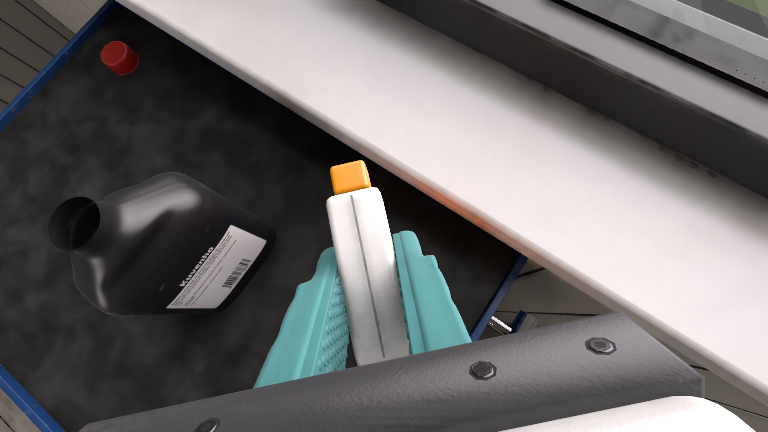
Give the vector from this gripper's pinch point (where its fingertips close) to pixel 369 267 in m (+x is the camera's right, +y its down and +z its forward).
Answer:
(0.000, -0.002, -0.035)

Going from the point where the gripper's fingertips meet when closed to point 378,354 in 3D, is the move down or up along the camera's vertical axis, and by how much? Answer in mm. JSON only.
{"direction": "down", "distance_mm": 32}

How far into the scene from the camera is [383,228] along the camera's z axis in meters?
0.152

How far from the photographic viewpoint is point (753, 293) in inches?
10.05

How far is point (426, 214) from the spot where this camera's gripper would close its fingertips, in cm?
24.7

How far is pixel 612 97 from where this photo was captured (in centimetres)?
27.3

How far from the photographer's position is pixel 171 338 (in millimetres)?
415

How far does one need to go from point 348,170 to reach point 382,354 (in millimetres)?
78

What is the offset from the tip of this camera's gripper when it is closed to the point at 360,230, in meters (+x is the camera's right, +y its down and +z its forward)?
(-0.004, -0.017, -0.032)

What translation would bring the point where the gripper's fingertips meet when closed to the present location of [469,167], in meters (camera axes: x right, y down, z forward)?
(0.075, -0.062, 0.112)

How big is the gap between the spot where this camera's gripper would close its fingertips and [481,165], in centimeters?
15.4

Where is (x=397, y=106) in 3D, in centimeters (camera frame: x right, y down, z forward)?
(1.2, -9.4, 31.6)

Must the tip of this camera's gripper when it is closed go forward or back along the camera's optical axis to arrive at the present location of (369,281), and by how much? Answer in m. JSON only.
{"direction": "back", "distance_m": 0.038}

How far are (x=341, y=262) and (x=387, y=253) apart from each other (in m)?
0.019

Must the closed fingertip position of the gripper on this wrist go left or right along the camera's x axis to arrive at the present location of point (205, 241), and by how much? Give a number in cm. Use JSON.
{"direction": "left", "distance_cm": 14.2}

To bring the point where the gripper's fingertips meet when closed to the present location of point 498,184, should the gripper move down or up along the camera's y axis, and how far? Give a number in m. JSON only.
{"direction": "up", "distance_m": 0.048}

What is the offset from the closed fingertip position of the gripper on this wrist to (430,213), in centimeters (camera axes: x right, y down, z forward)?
(5.9, -2.6, 23.9)

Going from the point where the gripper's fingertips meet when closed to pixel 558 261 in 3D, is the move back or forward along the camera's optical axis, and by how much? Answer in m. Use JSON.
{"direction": "forward", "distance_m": 0.089}

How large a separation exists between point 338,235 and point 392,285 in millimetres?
30

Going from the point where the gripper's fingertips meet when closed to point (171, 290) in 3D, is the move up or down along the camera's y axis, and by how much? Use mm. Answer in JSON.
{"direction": "down", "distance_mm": 38}
